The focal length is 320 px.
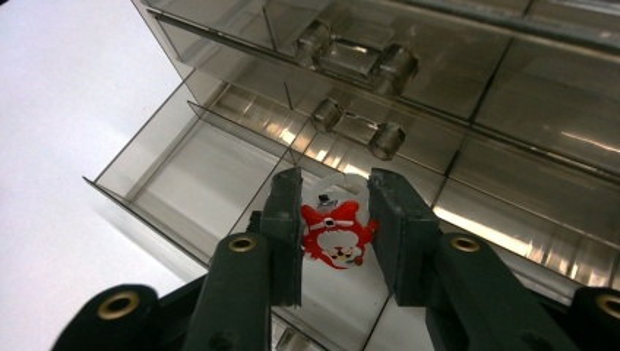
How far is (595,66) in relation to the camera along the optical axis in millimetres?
62

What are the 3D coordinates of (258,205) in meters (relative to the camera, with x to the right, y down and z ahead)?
(-0.027, 0.016, 0.165)

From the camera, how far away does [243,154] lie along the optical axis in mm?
182

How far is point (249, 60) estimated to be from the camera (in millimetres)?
131

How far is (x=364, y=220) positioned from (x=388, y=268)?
0.047 feet

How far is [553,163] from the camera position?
0.086m

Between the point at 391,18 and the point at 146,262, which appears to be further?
the point at 146,262

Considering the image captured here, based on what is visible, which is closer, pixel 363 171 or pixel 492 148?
pixel 492 148

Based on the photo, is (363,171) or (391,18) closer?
(391,18)

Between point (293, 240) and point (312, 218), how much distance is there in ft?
0.047

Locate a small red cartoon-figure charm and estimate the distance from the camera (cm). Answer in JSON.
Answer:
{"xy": [334, 236], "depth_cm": 8.7}

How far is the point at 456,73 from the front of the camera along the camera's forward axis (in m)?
0.081

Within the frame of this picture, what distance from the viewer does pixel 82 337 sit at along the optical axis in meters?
0.050

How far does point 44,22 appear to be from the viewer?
11.16 inches

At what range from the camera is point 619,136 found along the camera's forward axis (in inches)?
2.79

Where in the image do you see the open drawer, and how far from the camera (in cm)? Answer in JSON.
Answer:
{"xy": [198, 167], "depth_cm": 18.3}

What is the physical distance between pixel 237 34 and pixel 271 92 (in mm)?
29

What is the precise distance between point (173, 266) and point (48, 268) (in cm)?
7.1

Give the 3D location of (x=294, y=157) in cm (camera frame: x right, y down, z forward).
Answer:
(-0.8, -1.0, 17.6)
